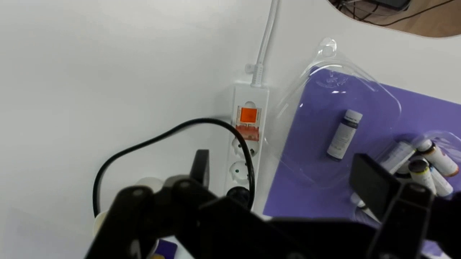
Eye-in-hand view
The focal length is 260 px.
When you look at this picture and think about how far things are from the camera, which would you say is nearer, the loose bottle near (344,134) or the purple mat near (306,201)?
The loose bottle is closest.

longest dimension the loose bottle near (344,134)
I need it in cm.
About 7.6 cm.

